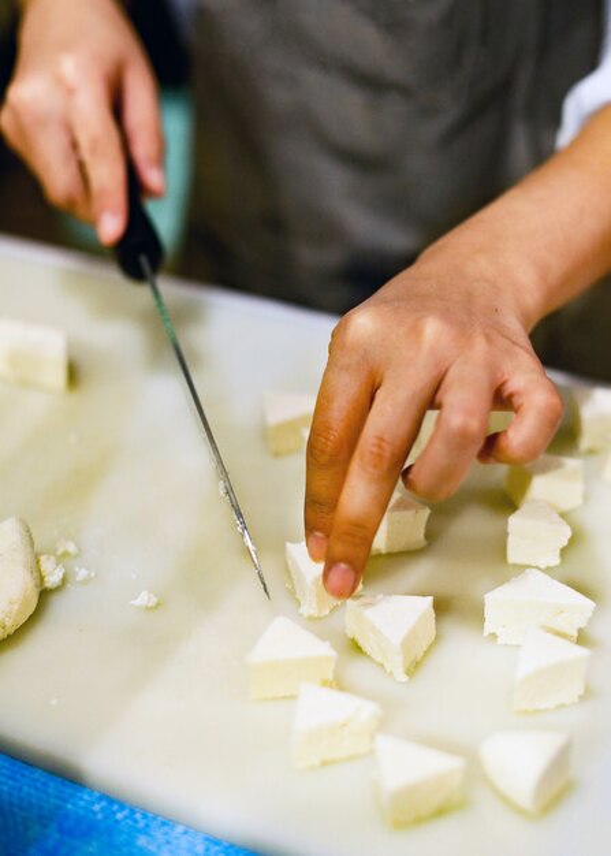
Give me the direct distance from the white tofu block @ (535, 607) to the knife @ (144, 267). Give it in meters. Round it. 0.29 meters
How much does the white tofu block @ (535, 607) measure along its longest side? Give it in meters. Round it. 0.05 meters
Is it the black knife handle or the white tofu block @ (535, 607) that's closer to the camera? the white tofu block
